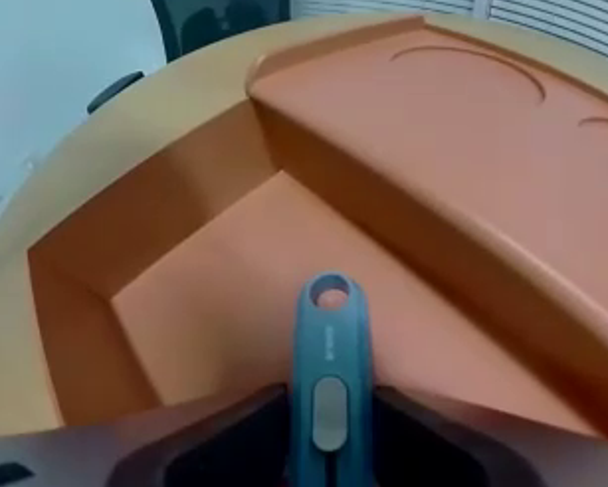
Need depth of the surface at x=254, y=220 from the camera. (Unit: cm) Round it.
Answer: The camera is 16 centimeters from the surface at x=254, y=220.
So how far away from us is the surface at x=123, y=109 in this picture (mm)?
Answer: Close to 321 millimeters.
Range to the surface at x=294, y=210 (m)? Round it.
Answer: Somewhere near 0.16 meters.
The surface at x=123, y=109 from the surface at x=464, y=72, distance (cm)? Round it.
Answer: That's roughly 36 centimeters.
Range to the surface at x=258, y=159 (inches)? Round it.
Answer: Somewhere near 7 inches.
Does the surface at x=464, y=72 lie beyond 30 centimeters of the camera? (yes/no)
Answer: No
